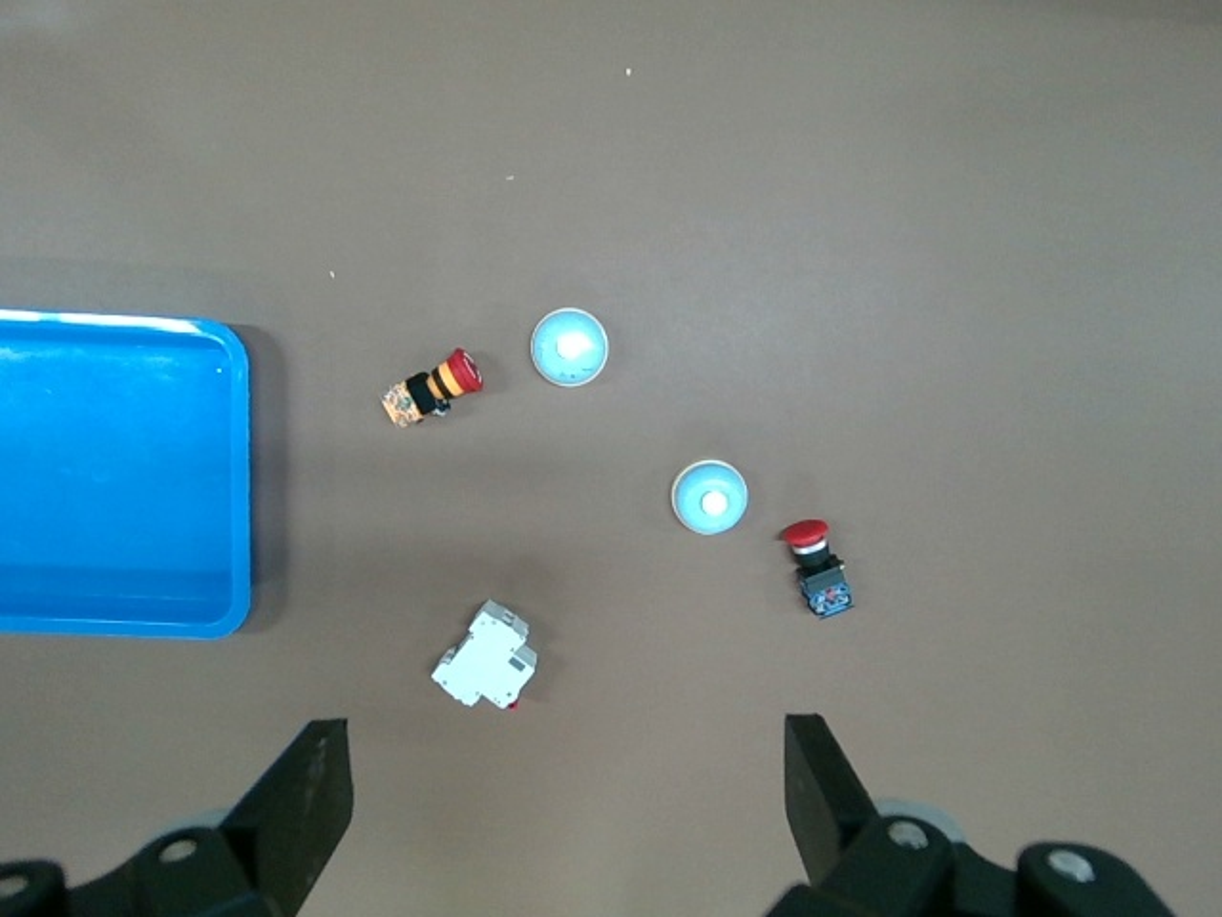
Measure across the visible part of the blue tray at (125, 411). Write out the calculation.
True span ≈ 26.2 cm
Edge pixels: (125, 316), (125, 635)
Span in pixels = 635 − 316 = 319 px
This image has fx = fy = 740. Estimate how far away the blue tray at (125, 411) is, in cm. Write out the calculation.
Depth = focal length × true span ÷ span in pixels = 740 × 26.2 ÷ 319 = 60.8 cm
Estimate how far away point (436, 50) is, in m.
0.590
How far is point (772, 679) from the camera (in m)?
0.659
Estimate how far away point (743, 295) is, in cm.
61.8
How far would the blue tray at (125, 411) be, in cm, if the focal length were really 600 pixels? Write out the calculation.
Depth = focal length × true span ÷ span in pixels = 600 × 26.2 ÷ 319 = 49.3 cm
